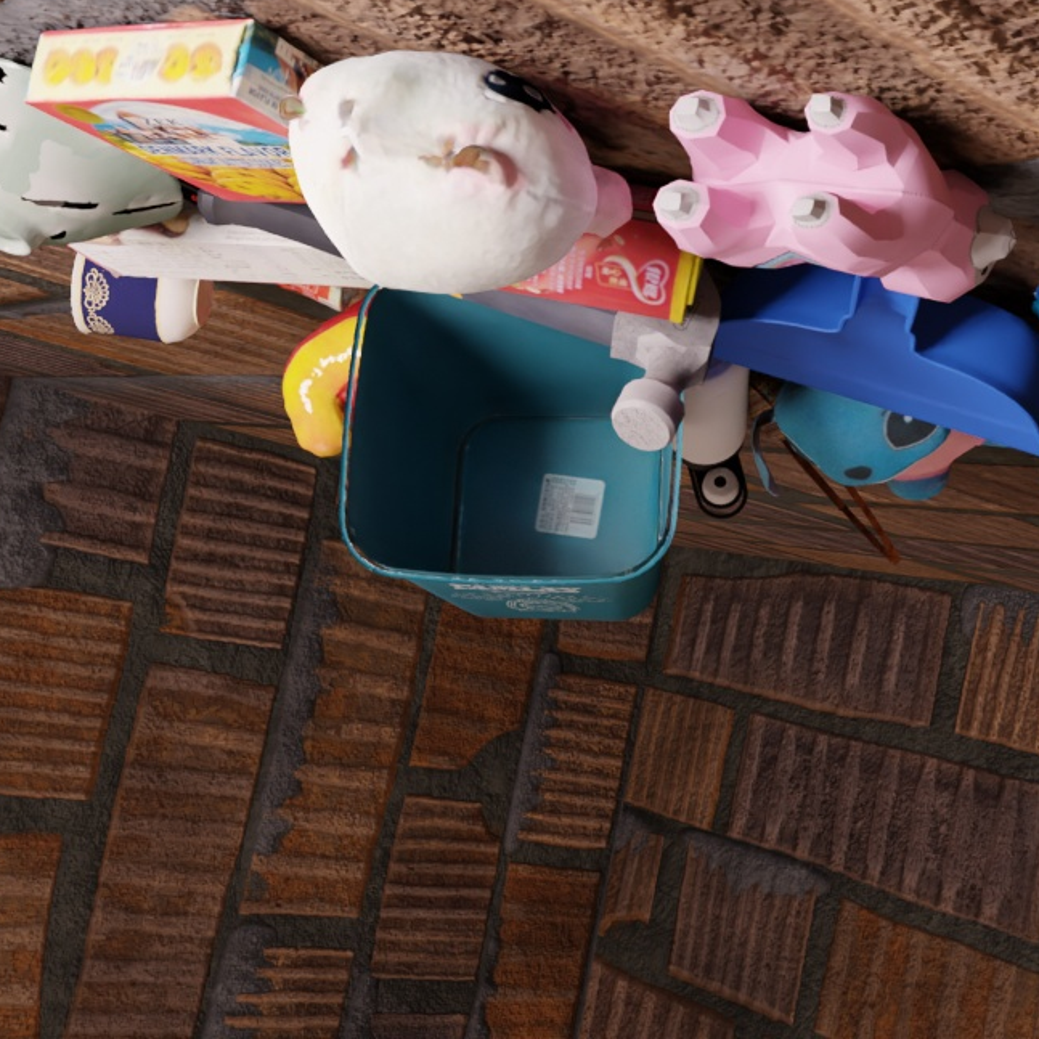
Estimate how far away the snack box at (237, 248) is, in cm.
95.8
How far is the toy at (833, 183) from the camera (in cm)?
63.4
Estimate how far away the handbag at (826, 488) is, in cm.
113.9
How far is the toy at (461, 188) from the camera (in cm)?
65.8
